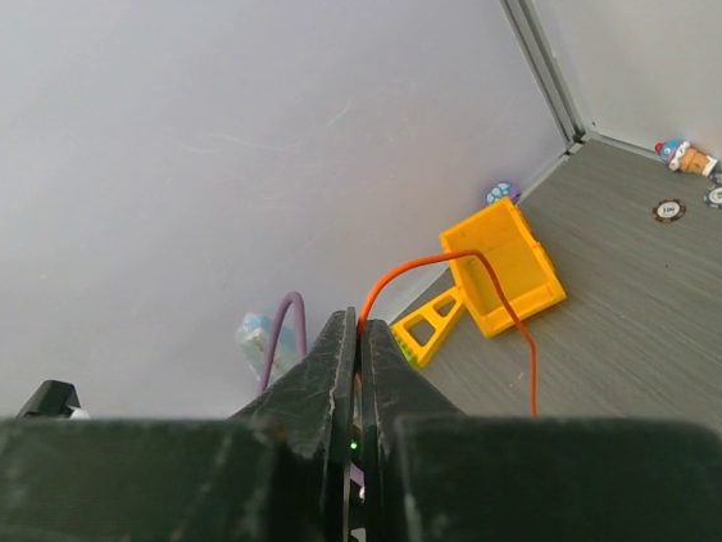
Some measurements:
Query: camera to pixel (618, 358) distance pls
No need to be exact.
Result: 65 cm
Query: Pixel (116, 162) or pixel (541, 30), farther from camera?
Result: Pixel (541, 30)
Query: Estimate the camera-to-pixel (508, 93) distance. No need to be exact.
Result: 89 cm
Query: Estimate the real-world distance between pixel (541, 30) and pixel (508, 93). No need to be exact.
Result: 10 cm
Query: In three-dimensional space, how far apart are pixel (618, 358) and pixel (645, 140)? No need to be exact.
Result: 37 cm
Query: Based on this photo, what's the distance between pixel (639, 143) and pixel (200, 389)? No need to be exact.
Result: 79 cm
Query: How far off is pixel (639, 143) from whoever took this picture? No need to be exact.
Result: 84 cm
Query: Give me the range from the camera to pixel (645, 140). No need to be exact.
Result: 83 cm
